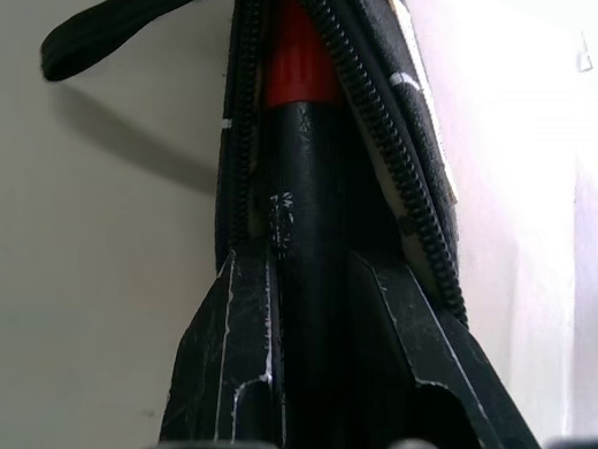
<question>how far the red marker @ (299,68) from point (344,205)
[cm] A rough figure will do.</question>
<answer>3 cm</answer>
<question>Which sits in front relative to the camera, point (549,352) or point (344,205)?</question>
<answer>point (344,205)</answer>
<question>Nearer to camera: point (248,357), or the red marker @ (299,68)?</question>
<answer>point (248,357)</answer>
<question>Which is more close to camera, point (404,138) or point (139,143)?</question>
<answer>point (404,138)</answer>
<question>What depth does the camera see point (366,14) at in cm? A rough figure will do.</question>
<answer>8 cm</answer>
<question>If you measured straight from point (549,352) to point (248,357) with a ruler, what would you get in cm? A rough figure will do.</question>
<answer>26 cm</answer>
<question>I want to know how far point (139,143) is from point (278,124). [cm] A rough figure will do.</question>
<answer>7 cm</answer>
